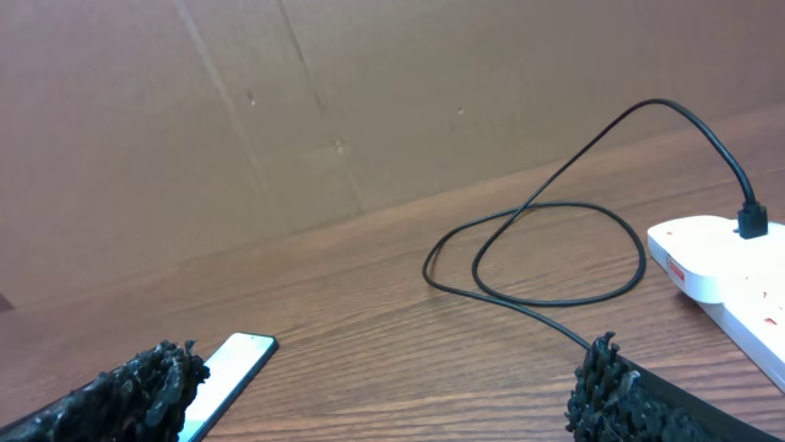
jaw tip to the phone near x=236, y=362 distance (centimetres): 37.0
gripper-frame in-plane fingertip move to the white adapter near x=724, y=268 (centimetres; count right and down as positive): 21.3, 6.2
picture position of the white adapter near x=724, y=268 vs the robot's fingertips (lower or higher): higher
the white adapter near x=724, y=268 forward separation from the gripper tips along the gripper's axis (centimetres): 14.6
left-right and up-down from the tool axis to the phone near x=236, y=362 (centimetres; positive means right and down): -16.0, 23.3
